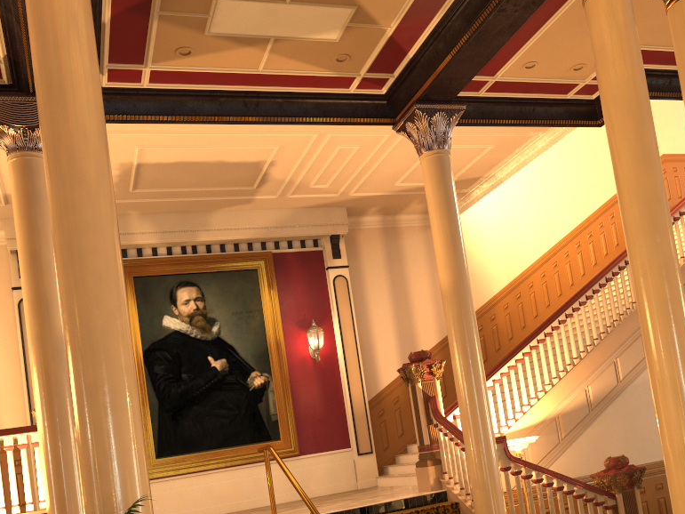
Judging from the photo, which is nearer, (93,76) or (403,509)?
(93,76)

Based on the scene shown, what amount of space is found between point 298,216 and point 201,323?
2.39 m

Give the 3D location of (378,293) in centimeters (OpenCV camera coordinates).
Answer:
(67, 65, 1398)

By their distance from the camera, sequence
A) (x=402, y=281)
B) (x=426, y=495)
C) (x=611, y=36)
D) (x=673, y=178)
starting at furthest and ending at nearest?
(x=673, y=178), (x=402, y=281), (x=426, y=495), (x=611, y=36)

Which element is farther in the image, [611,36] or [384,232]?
[384,232]

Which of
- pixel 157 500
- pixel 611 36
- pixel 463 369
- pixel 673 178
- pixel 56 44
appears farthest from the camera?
pixel 673 178

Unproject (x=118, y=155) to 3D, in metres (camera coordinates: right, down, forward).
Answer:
(-2.81, -1.23, 10.25)

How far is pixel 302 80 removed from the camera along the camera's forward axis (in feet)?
28.8

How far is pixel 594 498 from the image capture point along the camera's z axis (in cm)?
853

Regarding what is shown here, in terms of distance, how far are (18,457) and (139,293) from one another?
301 centimetres

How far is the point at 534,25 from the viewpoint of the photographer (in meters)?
8.32

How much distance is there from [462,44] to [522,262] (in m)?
7.86

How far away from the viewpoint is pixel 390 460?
13147 millimetres

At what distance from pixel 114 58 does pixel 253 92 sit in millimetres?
1543

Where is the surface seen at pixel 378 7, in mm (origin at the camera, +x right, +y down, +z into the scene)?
(322, -2276, 7630)

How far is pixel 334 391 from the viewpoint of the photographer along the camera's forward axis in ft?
42.5

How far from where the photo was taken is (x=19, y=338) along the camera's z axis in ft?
38.2

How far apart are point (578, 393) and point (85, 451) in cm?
781

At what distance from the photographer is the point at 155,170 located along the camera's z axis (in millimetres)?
10877

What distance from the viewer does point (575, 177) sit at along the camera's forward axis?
16.0m

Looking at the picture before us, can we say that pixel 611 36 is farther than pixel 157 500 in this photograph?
No

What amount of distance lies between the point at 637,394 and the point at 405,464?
148 inches

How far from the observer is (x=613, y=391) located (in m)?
10.5
